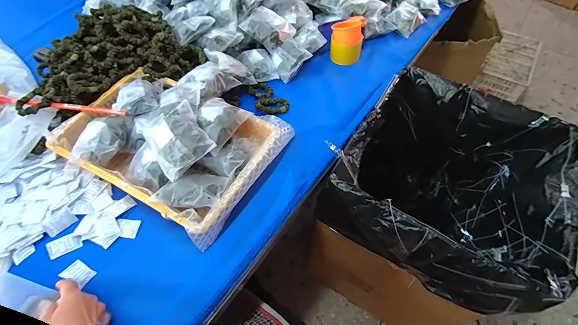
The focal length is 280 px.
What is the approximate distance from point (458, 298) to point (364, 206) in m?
0.289

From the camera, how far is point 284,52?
2.419ft

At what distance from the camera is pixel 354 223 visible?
57.4 cm

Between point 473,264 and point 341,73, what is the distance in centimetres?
53.3

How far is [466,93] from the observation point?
693mm

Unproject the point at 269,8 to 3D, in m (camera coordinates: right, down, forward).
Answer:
(-0.055, -0.438, 0.801)

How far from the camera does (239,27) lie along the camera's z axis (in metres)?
0.756

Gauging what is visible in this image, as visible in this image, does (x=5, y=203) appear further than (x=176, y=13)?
No

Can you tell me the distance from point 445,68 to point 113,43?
48.86 inches

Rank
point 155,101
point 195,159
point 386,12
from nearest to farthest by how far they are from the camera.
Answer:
point 195,159 → point 155,101 → point 386,12

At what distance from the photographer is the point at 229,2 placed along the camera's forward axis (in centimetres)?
74.4

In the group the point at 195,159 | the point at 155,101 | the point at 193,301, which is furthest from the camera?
the point at 155,101

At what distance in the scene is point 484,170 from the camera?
2.648 feet

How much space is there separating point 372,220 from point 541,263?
323mm

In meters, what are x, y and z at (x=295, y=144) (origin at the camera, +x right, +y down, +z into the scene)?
(0.014, -0.040, 0.614)

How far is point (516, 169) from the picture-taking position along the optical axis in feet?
2.407

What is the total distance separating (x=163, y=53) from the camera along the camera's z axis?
2.257 feet

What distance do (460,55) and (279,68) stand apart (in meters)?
0.902

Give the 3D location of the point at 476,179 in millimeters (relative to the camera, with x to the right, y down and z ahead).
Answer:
(549, 50, 824)

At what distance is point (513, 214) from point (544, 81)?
5.659 feet

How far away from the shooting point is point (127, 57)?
2.148 ft

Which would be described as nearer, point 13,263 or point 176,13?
point 13,263

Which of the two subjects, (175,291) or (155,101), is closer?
(175,291)
